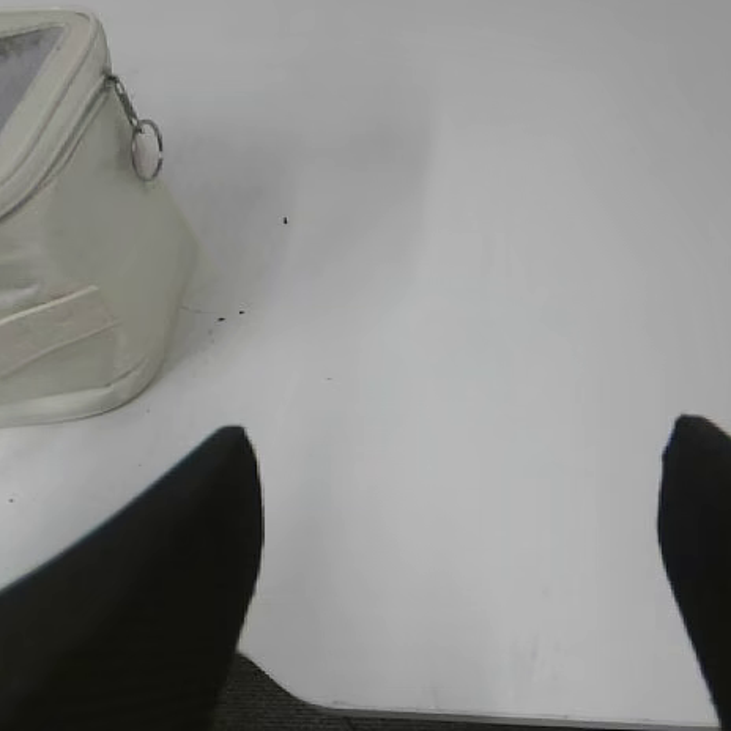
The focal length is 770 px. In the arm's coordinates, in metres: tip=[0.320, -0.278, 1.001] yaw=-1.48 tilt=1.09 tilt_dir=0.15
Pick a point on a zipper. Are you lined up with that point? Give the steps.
Zipper: pixel (57, 155)
Where the gripper would land if lowered vertically: below the picture
Gap right in the picture: about -0.169 m
Gap up in the picture: about 0.195 m
Picture right, in the arm's axes = (cos(yaw), sin(yaw)) = (cos(-1.48), sin(-1.48)) = (0.091, -0.996)
Picture up, in the arm's axes = (-sin(yaw), cos(yaw)) = (0.996, 0.091)
Move = gap right * picture right + gap up * picture up = -0.169 * (0.091, -0.996) + 0.195 * (0.996, 0.091) = (0.179, 0.186) m
New position = tip + move = (0.320, -0.278) + (0.179, 0.186) = (0.499, -0.092) m
Distance to move = sqrt(0.179^2 + 0.186^2) = 0.258 m
Lined up (within 0.02 m)? 0.258 >= 0.02, so no
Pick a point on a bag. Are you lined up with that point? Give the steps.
Bag: pixel (41, 243)
Where the gripper would land if lowered vertically: below the picture
Gap right in the picture: about -0.174 m
Gap up in the picture: about 0.162 m
Picture right, in the arm's axes = (cos(yaw), sin(yaw)) = (cos(-1.48), sin(-1.48)) = (0.091, -0.996)
Picture up, in the arm's axes = (-sin(yaw), cos(yaw)) = (0.996, 0.091)
Move = gap right * picture right + gap up * picture up = -0.174 * (0.091, -0.996) + 0.162 * (0.996, 0.091) = (0.146, 0.188) m
New position = tip + move = (0.320, -0.278) + (0.146, 0.188) = (0.466, -0.090) m
Distance to move = sqrt(0.146^2 + 0.188^2) = 0.238 m
Lined up (within 0.02 m)? 0.238 >= 0.02, so no
